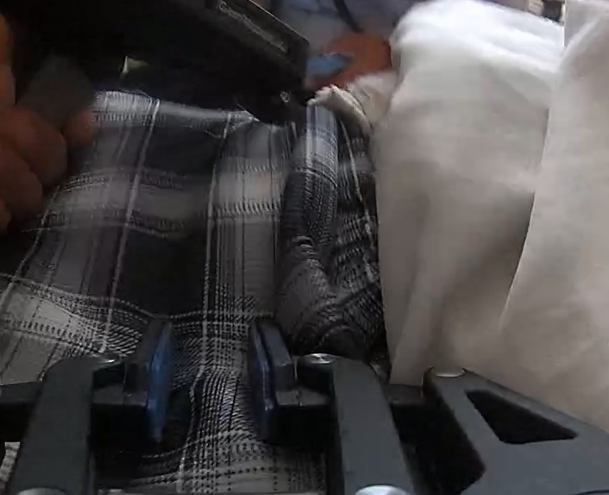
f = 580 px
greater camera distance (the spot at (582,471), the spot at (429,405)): The spot at (429,405).
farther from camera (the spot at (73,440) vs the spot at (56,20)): The spot at (56,20).
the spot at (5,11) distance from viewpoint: 6 inches.
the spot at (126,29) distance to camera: 6 inches.
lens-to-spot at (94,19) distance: 6 inches.
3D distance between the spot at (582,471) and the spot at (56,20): 7 inches.
